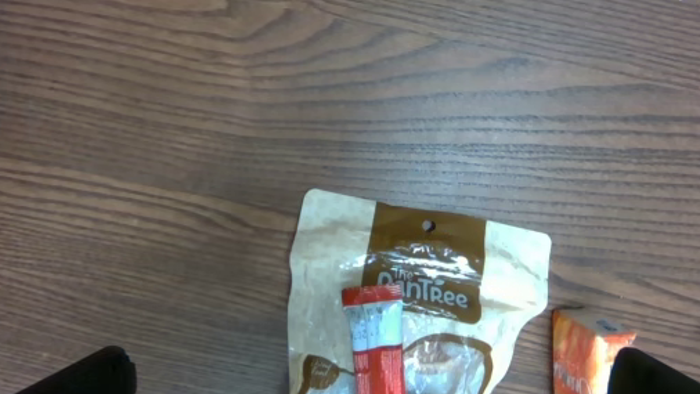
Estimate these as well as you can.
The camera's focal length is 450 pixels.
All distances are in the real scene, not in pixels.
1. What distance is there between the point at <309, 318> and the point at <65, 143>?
184 mm
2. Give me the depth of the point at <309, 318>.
266 mm
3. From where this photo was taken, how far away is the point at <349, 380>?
256 mm
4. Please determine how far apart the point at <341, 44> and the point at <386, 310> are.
160 mm
